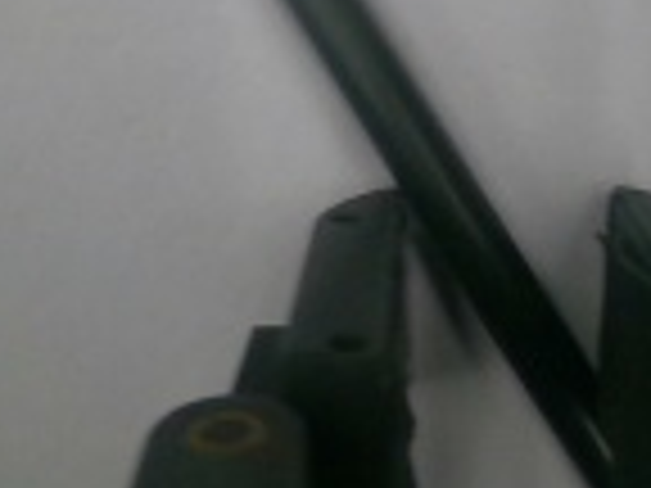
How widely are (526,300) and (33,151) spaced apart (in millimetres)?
55

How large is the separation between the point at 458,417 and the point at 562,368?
0.013m

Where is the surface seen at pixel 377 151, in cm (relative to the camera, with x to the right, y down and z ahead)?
(0.6, -1.0, 10.4)

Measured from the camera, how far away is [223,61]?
0.104 meters

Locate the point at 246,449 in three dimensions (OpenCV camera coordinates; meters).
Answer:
(-0.005, 0.013, 0.066)

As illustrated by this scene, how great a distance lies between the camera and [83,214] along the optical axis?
0.358ft

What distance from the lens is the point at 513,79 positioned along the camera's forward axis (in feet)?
0.333

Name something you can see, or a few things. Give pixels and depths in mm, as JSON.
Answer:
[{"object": "pen", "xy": [418, 151], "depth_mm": 102}]

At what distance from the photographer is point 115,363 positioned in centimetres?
11.3

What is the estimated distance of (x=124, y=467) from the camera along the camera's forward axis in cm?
11.7

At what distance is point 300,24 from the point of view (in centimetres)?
10.2

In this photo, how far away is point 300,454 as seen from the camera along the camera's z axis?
0.217ft

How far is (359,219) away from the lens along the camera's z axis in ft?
0.316

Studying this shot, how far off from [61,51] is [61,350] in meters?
0.033
